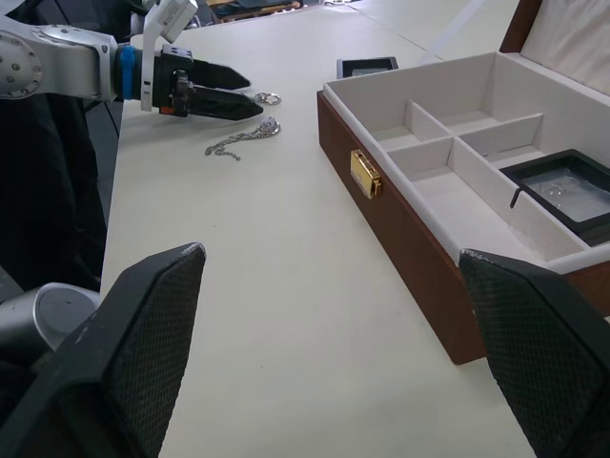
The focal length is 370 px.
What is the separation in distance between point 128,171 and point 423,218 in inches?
10.43

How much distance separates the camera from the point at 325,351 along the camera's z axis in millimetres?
192

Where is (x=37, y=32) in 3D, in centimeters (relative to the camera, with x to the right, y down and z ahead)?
(-23.2, -16.9, 31.7)

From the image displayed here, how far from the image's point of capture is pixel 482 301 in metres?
0.090

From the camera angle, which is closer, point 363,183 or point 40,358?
point 363,183

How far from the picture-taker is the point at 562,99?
278mm

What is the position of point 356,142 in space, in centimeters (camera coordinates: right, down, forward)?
(3.4, -5.6, 24.6)

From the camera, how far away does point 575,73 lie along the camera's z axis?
0.944ft

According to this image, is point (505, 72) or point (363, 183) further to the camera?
point (505, 72)

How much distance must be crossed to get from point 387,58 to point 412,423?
40.2 cm

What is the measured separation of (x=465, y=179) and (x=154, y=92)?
28.7cm

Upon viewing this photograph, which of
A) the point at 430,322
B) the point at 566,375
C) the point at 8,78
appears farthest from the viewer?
the point at 8,78

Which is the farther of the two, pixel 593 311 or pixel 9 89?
pixel 9 89

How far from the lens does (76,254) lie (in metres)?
0.829

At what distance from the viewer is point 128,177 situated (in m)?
0.322

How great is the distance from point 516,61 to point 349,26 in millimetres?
367

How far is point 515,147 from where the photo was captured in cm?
29.4

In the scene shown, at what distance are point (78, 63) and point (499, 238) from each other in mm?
370

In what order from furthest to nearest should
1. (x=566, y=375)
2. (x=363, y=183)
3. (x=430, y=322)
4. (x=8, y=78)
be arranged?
(x=8, y=78), (x=363, y=183), (x=430, y=322), (x=566, y=375)

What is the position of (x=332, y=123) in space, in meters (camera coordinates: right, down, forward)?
(0.021, -0.081, 0.288)

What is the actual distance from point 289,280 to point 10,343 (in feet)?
0.874

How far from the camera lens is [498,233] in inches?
9.13

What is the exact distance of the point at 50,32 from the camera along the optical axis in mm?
321
